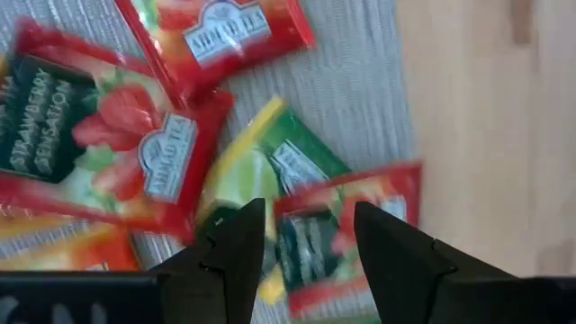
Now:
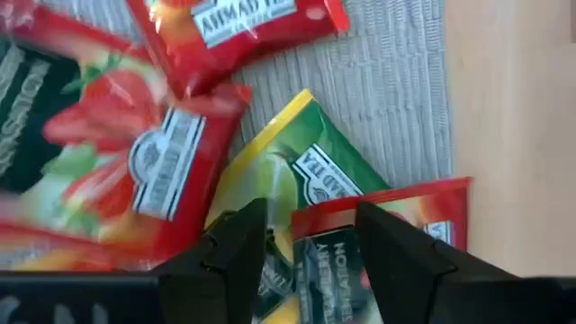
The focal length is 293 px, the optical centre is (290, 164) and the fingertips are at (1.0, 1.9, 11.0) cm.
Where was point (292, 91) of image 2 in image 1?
[269, 94]
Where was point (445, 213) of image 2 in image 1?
[400, 192]
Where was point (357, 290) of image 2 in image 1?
[329, 253]
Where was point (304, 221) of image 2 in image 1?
[285, 205]
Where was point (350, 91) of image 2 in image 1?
[317, 91]
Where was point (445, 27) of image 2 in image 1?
[399, 39]
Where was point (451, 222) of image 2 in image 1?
[403, 198]
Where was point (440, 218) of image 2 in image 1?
[396, 195]
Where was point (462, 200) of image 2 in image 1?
[415, 181]
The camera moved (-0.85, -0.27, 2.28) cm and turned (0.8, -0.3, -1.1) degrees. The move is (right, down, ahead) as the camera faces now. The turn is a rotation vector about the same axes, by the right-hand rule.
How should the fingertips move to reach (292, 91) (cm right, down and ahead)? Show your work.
In image 1: (269, 94)
Lens distortion: small
Corrected for the turn = (269, 94) rotated by (-0.8, 0.3, 1.1) degrees = (272, 98)
Disparity in x = 272 - 292 = -20 px
Pixels from centre = 272 - 290 = -18 px
Depth = (focal length * move right - pixels from centre * move ahead) / disparity = (293 * (-0.85) - (-18) * 2.28) / (-20) = (-249.05 - (-41.04)) / (-20) = -208.01 / (-20) = 10.4 cm
Right of the camera = (x - centre x) * depth / focal length = (292 - 290) * 10.4 / 293 = 0.1 cm
Down from the camera = (y - centre y) * depth / focal length = (91 - 164) * 10.4 / 293 = -2.6 cm
Offset = (right, down, depth) - fingertips = (0.1, -2.6, 10.4) - (1.0, 1.9, 11.0) = (-0.9, -4.5, -0.6) cm
If I closed now, would that point be between the fingertips? no
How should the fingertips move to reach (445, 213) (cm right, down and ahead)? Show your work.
In image 1: (400, 192)
Lens distortion: small
Corrected for the turn = (400, 192) rotated by (-0.8, 0.3, 1.1) degrees = (401, 198)
Disparity in x = 401 - 445 = -44 px
Pixels from centre = 401 - 290 = 111 px
Depth = (focal length * move right - pixels from centre * move ahead) / disparity = (293 * (-0.85) - 111 * 2.28) / (-44) = (-249.05 - 253.08) / (-44) = -502.13 / (-44) = 11.4 cm
Right of the camera = (x - centre x) * depth / focal length = (445 - 290) * 11.4 / 293 = 6.0 cm
Down from the camera = (y - centre y) * depth / focal length = (213 - 164) * 11.4 / 293 = 1.9 cm
Offset = (right, down, depth) - fingertips = (6.0, 1.9, 11.4) - (1.0, 1.9, 11.0) = (5.0, 0.0, 0.4) cm
If I closed now, would that point be between the fingertips? no
